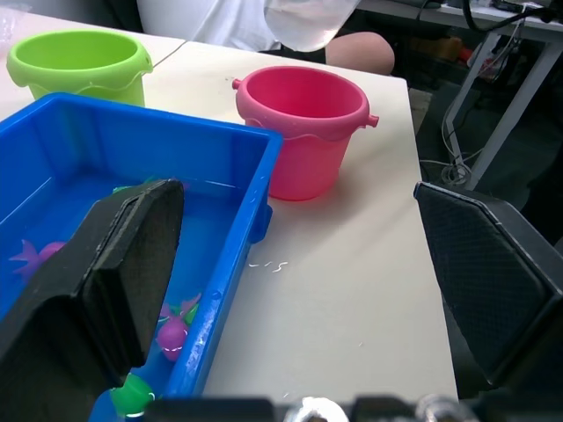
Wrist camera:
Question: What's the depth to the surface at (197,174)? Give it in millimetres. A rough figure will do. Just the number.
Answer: 290

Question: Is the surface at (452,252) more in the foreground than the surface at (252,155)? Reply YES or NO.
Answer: YES

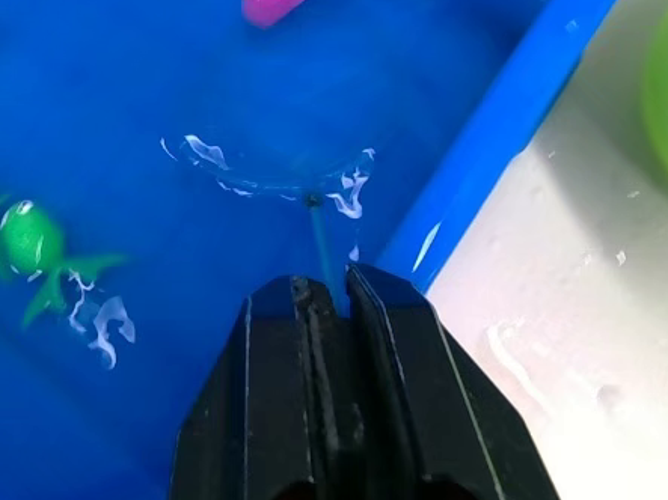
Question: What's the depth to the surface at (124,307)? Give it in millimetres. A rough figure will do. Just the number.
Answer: 170

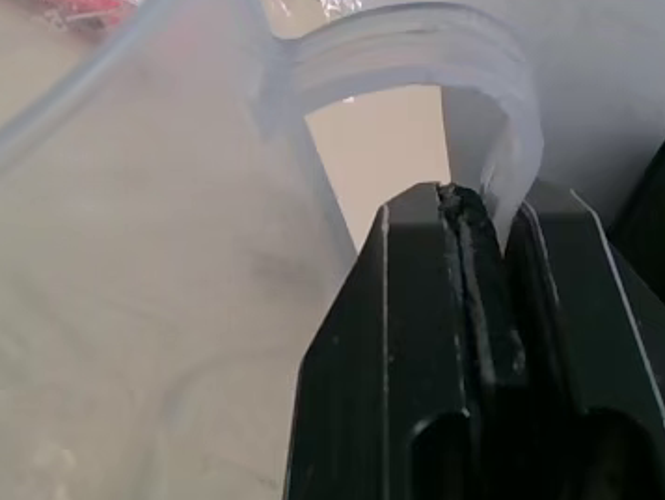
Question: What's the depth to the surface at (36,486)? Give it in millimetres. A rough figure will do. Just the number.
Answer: 144

